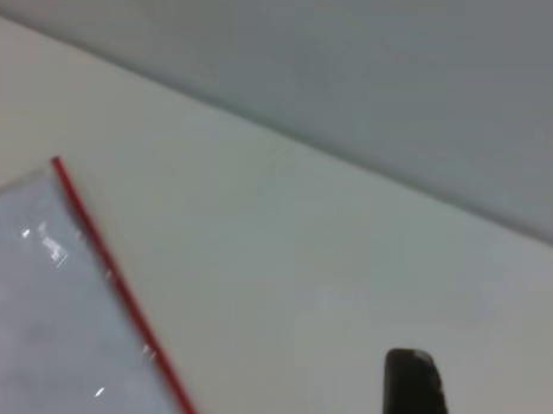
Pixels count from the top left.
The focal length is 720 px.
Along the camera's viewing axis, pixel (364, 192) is 32.6 inches out.
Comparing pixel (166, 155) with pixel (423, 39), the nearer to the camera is pixel (423, 39).
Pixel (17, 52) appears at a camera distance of 33.4 inches.
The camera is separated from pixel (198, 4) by 28.2 inches.
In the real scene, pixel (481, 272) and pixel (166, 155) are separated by 14.8 inches, point to point.
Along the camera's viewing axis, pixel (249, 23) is 28.0 inches out.
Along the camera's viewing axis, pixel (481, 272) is 31.5 inches out.
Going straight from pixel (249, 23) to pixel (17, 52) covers 12.1 inches.
